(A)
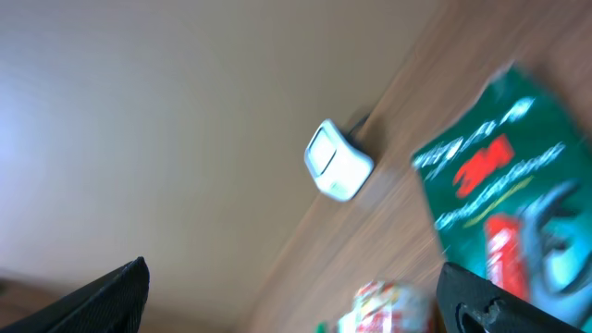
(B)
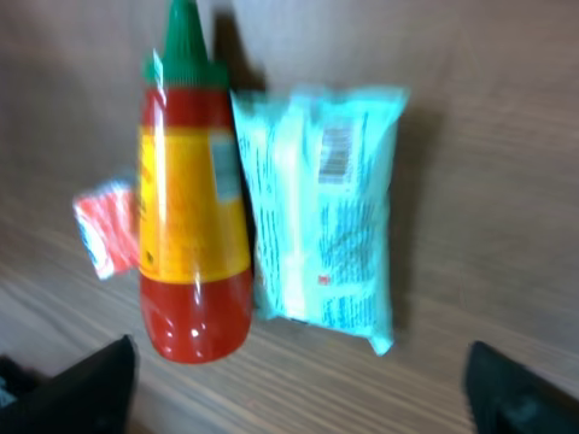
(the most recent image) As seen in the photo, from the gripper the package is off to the left.
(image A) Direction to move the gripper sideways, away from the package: left.
